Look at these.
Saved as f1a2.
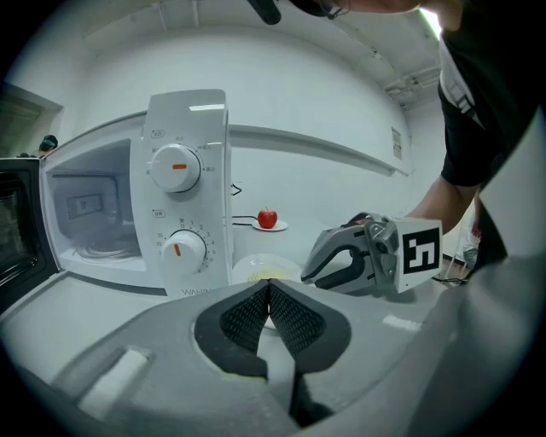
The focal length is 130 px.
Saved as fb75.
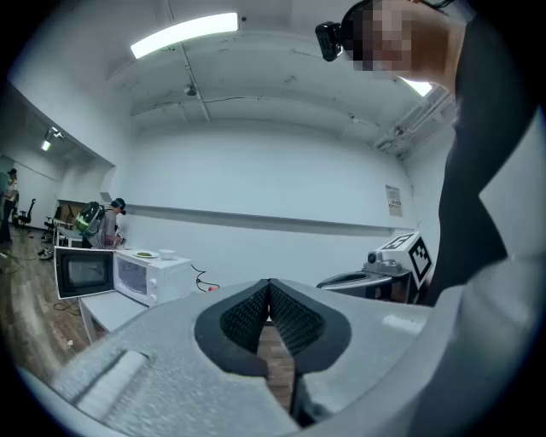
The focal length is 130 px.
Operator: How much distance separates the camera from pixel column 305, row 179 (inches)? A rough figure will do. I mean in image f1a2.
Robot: Along the camera's viewing axis, pixel column 305, row 179 is 56 inches out.
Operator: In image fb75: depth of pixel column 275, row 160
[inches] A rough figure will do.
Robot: Pixel column 275, row 160 sits 70 inches from the camera.
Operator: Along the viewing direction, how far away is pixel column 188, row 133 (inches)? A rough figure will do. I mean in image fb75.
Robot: The image puts pixel column 188, row 133 at a depth of 70 inches.
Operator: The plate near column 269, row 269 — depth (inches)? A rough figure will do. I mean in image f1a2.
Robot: The camera sees the plate near column 269, row 269 at a depth of 9 inches.
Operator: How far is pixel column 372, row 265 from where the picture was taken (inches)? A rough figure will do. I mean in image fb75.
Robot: Seen from the camera, pixel column 372, row 265 lies at a depth of 7 inches.
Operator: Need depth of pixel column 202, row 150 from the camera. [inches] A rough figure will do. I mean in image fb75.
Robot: The distance between the camera and pixel column 202, row 150 comes out to 68 inches.
